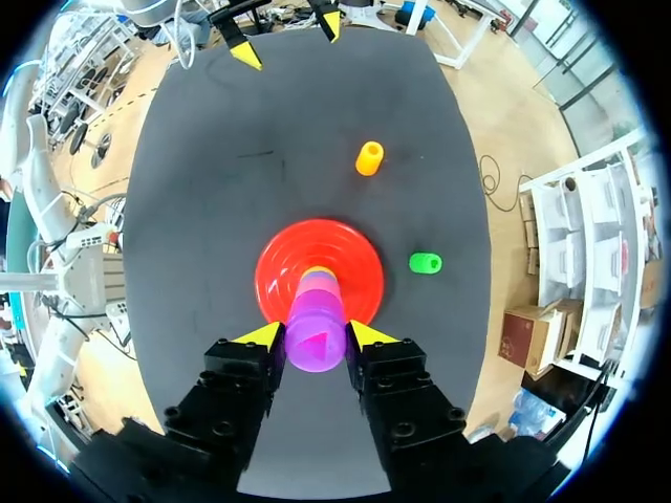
Estimate the distance that separates the green cylinder at pixel (425, 263) and the bench at pixel (211, 158). Answer in a sentence.
The bench at pixel (211, 158) lies at a distance from the green cylinder at pixel (425, 263) of about 35.4 centimeters.
Depth to the orange cylinder at pixel (370, 158), please. Answer in a sentence.
The camera sees the orange cylinder at pixel (370, 158) at a depth of 25.8 centimeters.
What's the z-distance of the bench at pixel (211, 158) from the camera? Answer in a sentence.
The distance between the lens and the bench at pixel (211, 158) is 31.1 centimeters.
